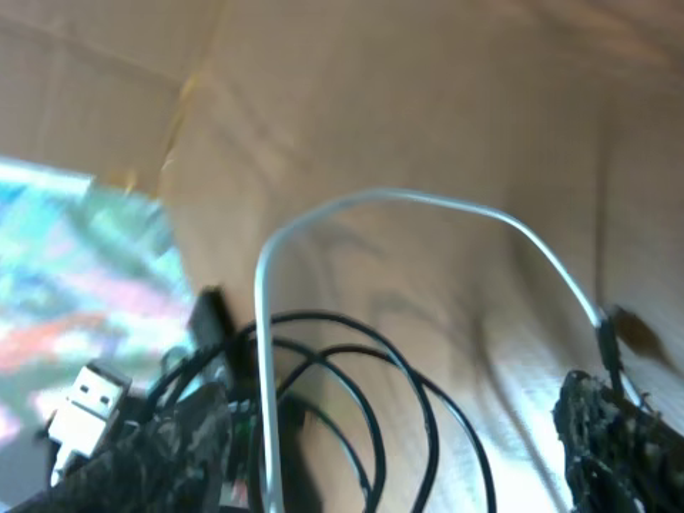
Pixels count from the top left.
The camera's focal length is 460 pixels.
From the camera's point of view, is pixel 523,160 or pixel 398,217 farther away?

Pixel 398,217, it's more distant.

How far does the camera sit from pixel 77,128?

Somewhere near 0.756 m.

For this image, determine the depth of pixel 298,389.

0.422 m, roughly.

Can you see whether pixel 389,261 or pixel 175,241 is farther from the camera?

Pixel 175,241 sits farther back.

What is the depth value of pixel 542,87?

0.260 m or so.

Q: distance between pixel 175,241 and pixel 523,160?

That's roughly 0.599 m.

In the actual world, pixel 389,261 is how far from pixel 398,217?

Around 0.034 m, point to point.

